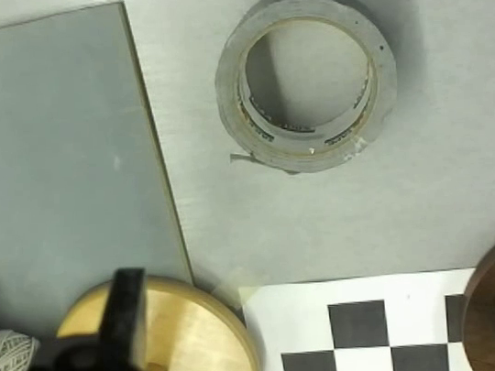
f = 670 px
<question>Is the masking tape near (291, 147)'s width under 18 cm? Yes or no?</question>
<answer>yes</answer>
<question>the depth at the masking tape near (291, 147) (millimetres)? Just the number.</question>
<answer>396</answer>
